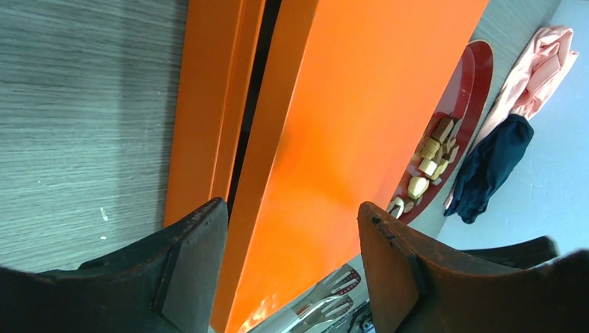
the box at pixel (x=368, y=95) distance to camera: 19cm
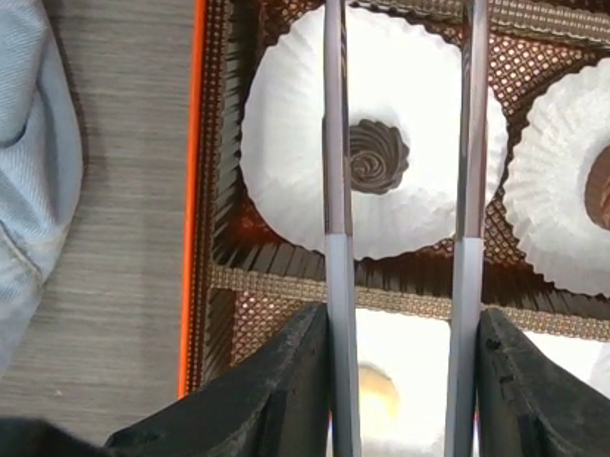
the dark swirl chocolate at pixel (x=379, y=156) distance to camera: 24cm
